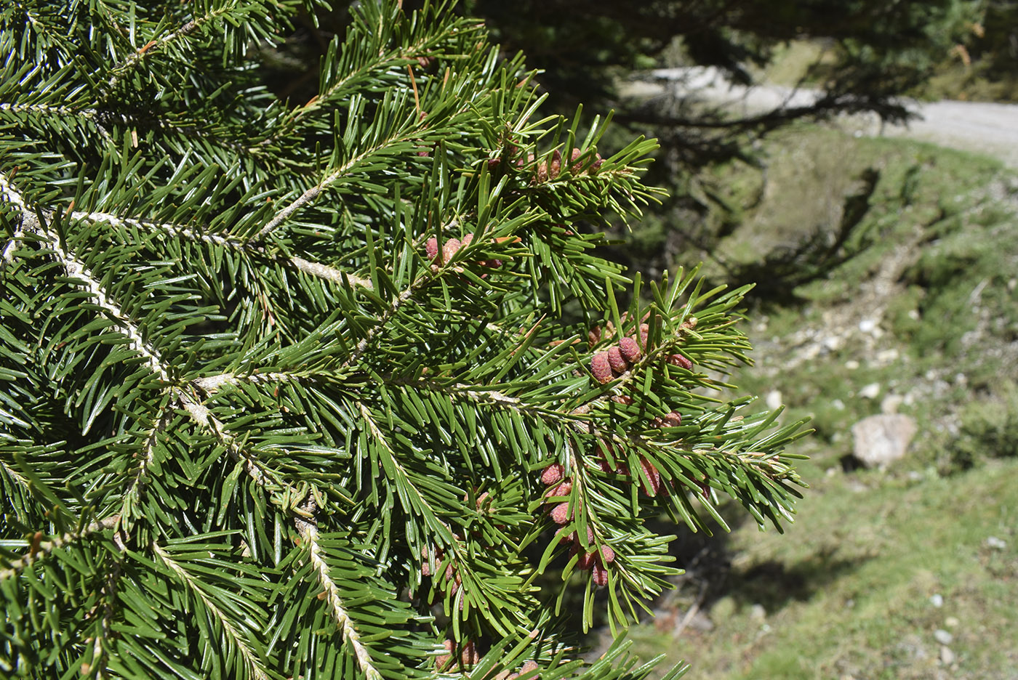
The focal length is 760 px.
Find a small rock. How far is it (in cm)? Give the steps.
Pixel: (882, 439)
Edges: (853, 452), (914, 423)
Span in the image = √((914 − 853)² + (452 − 423)²) = 68 px
Actual span ≈ 21.9 cm
Depth = focal length × actual span / span in the image = 760 × 21.9 / 68 = 244.8 cm
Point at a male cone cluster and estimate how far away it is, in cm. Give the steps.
Pixel: (573, 537)
Edges: (546, 468), (605, 585)
Span in the image = √((605 − 546)² + (585 − 468)²) = 131 px
Actual span ≈ 6.6 cm
Depth = focal length × actual span / span in the image = 760 × 6.6 / 131 = 38.3 cm
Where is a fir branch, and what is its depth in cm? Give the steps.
Pixel: (229, 244)
Edges: (73, 213), (369, 280)
Span in the image = √((369 − 73)² + (280 − 213)²) = 303 px
Actual span ≈ 16.2 cm
Depth = focal length × actual span / span in the image = 760 × 16.2 / 303 = 40.6 cm
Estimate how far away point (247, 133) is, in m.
0.439
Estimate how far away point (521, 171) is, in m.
0.391
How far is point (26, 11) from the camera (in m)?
0.407
